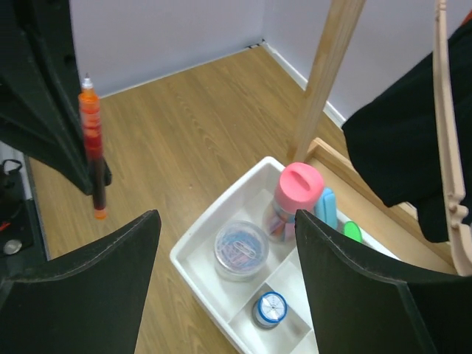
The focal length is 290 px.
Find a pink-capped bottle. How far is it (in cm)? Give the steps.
Location: (299, 189)
Opposite edges: (274, 196), (311, 211)
Apparent size = √((311 − 274)² + (211 − 196)²) = 40 px
Real size ≈ 3.7 cm
Depth = focal length × real size ÷ apparent size = 290 × 3.7 ÷ 40 = 26.8 cm
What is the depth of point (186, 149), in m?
0.689
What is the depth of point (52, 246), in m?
0.562
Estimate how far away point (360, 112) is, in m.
0.401
